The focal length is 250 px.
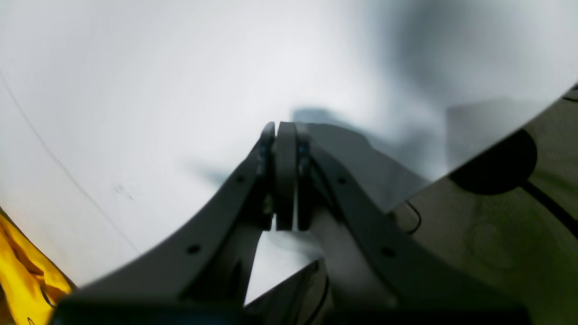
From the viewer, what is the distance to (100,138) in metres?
0.188

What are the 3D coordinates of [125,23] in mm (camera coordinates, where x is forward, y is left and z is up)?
(157, 105, 89)

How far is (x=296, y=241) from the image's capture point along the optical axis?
6.03 inches

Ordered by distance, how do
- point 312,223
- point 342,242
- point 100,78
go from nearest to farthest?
point 342,242, point 312,223, point 100,78

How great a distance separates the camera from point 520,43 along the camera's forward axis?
99 millimetres

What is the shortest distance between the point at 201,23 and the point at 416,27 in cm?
11.3

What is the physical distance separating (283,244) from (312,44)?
0.117 metres

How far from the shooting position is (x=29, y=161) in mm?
224

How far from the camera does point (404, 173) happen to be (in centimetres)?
12.4

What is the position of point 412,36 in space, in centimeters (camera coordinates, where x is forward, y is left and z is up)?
(11.0, -5.5, 5.6)

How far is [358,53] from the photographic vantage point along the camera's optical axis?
118mm

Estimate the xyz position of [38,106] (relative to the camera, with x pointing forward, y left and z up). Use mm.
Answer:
(203, 210, 47)

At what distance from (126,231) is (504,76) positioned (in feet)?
0.864

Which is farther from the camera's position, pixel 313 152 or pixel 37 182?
pixel 37 182

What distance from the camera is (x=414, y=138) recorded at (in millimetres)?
119

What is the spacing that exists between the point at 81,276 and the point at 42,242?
2.23 inches

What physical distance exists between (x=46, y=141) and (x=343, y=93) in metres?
0.252

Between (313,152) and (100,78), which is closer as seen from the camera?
(313,152)

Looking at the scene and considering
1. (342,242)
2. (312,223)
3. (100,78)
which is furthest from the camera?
(100,78)

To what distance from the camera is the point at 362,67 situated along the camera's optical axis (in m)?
0.119

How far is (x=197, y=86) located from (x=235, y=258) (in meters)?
0.117

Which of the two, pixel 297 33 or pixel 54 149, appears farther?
pixel 54 149

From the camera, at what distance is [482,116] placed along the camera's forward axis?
0.108 meters
